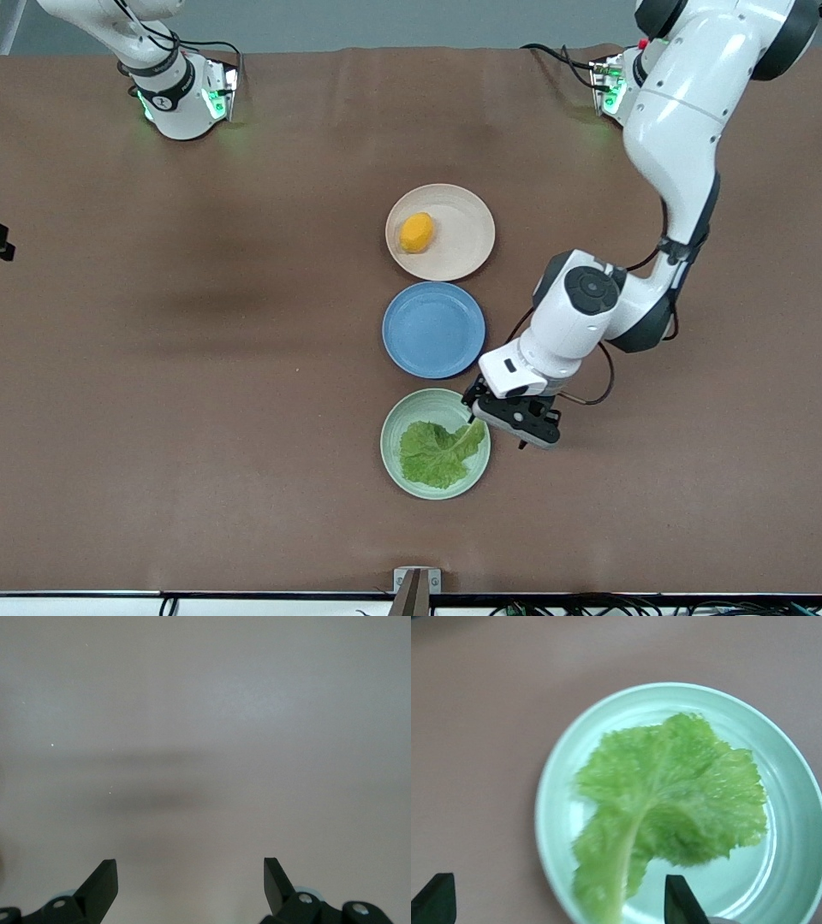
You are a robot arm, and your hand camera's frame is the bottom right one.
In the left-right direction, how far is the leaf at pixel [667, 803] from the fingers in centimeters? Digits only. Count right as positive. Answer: +6.9
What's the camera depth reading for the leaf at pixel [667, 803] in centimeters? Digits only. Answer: 24.6
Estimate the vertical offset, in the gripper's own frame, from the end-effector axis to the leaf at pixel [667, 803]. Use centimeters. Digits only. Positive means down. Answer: -2.6
